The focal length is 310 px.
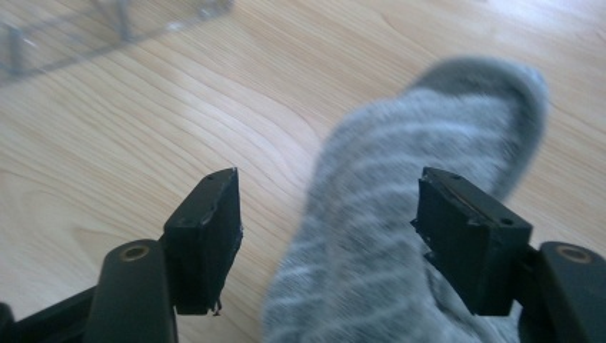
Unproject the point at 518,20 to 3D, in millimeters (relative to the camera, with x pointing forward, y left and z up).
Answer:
(216, -151, 106)

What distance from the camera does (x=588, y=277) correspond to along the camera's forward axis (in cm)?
5.6

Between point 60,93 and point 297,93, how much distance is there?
0.165m

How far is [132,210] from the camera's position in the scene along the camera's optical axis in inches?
7.35

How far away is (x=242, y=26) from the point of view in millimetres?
225

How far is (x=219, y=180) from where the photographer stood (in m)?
0.093

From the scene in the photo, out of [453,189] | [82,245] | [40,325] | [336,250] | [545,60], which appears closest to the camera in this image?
[40,325]

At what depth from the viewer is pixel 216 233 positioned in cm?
7.7

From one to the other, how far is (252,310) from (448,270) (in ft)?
0.385

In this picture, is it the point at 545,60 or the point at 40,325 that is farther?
the point at 545,60

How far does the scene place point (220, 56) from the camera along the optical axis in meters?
0.218

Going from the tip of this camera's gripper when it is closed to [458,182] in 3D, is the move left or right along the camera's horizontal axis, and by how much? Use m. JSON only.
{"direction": "right", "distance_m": 0.036}

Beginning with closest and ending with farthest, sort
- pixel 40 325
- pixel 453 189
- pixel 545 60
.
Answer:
pixel 40 325
pixel 453 189
pixel 545 60

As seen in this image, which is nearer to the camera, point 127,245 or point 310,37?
point 127,245

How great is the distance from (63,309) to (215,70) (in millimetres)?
183

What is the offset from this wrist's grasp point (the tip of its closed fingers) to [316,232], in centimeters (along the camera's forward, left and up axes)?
(6.0, 0.1, -2.7)

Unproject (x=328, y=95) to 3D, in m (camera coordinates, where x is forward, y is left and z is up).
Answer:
(0.205, -0.017, 0.050)

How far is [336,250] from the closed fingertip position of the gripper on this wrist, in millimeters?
55

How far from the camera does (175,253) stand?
6.9cm

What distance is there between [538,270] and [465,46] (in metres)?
0.194

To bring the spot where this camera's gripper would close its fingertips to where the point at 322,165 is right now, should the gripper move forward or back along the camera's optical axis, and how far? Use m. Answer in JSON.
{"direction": "forward", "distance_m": 0.076}

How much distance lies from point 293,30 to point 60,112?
0.558 ft

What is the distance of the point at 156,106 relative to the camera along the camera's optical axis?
0.208 metres

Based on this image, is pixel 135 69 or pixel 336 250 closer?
pixel 336 250

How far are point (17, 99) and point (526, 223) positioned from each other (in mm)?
294

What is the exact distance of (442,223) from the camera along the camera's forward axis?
0.086 metres

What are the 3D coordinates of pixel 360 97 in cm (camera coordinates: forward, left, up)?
(20.3, -3.8, 4.8)
